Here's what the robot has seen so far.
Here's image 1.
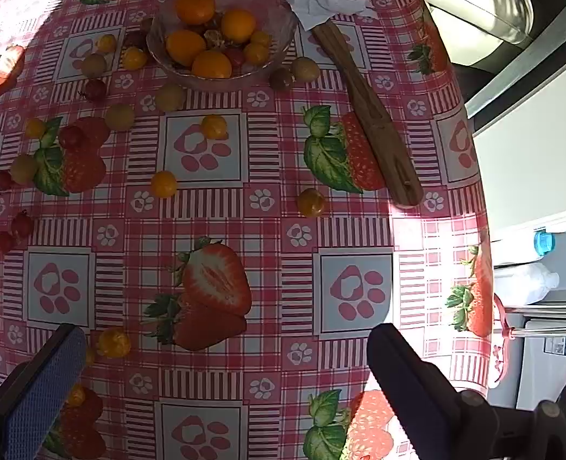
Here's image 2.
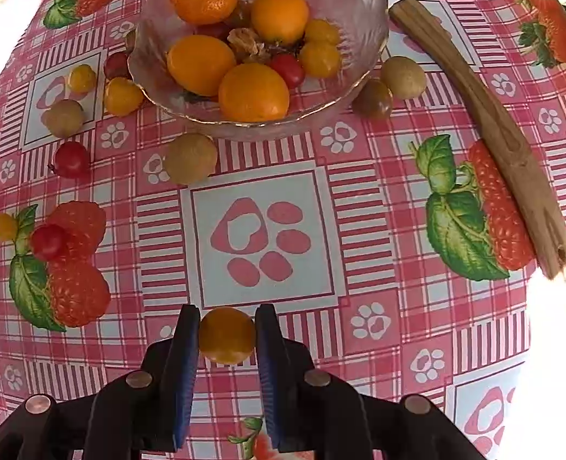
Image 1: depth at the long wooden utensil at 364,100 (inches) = 11.3
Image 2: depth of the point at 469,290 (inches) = 6.1
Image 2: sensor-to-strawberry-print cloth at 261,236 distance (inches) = 6.4
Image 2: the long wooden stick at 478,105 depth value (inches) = 6.4
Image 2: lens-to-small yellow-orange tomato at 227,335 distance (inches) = 4.2
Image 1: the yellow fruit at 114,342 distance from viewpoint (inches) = 8.4
